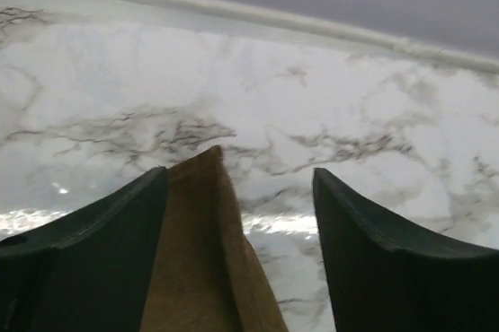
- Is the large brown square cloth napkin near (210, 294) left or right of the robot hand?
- Left
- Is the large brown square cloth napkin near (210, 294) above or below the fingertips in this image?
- Below
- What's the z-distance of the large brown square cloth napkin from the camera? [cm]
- 21.3 centimeters
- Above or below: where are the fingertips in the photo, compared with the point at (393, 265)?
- Above
